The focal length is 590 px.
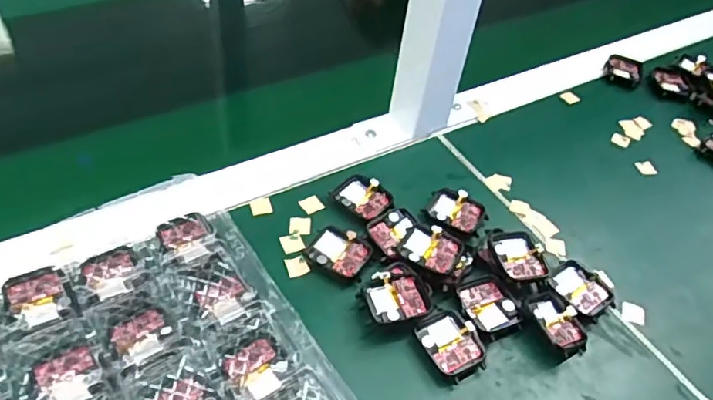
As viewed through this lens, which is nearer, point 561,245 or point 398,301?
point 398,301

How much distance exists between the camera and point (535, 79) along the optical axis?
0.610m

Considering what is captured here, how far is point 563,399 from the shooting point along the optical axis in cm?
37.4

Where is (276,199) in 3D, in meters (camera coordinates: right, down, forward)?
(-0.063, -0.001, 0.463)

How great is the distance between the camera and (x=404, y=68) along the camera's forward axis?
49.8 centimetres

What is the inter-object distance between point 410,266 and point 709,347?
216mm

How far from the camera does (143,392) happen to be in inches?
12.98

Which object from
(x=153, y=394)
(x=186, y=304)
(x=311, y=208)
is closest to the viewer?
(x=153, y=394)

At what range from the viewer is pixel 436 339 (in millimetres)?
385

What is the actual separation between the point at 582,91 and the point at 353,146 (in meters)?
0.258

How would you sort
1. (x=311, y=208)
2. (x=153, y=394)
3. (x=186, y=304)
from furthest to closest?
1. (x=311, y=208)
2. (x=186, y=304)
3. (x=153, y=394)

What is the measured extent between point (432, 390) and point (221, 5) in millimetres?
670

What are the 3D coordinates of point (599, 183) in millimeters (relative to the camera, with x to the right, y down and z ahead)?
(219, -15, 533)

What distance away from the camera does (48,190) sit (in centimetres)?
110.2

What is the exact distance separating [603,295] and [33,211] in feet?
3.288

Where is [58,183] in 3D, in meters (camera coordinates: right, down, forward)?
(-0.569, -0.032, 1.116)

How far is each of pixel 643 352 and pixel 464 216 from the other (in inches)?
6.12

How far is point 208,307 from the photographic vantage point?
0.369 meters

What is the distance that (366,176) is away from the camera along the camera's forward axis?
0.474 meters

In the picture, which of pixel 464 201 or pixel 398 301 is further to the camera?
pixel 464 201

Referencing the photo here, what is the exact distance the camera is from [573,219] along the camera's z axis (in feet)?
1.619

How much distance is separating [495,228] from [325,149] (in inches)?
6.19

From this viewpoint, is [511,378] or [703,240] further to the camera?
[703,240]
